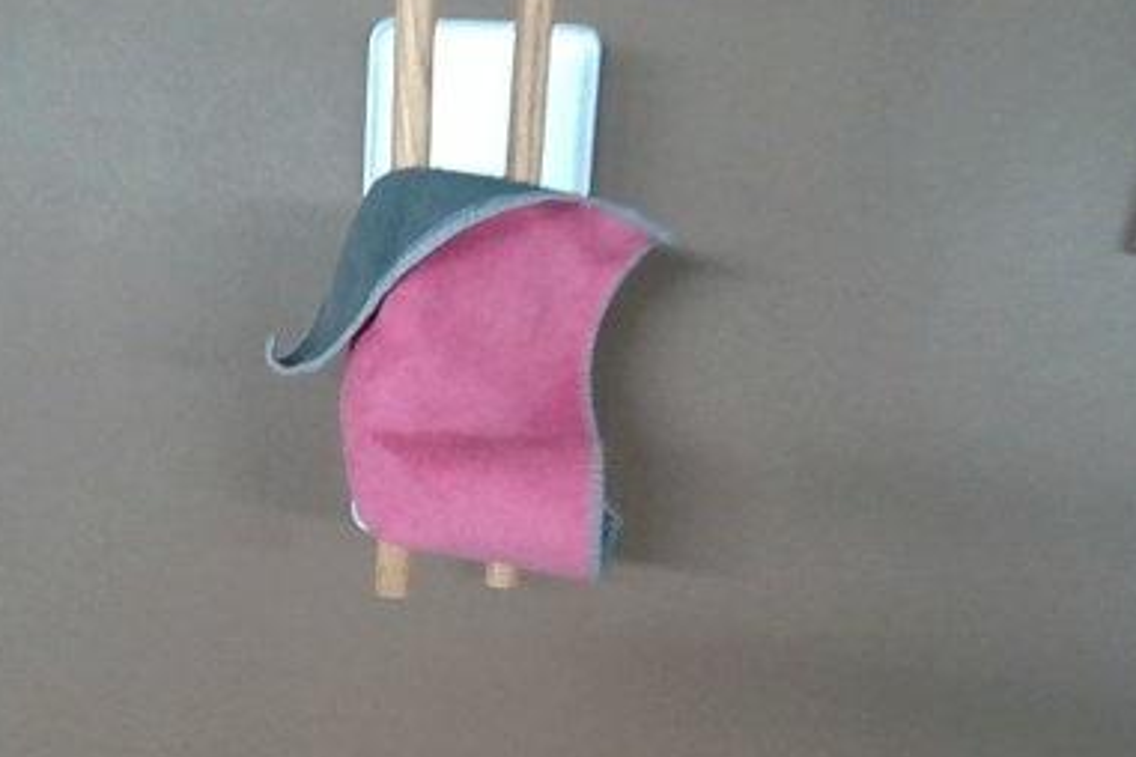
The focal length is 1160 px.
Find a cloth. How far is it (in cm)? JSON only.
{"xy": [472, 290], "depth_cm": 44.3}
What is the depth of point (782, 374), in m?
0.560
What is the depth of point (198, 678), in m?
0.619
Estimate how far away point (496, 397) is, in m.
0.460
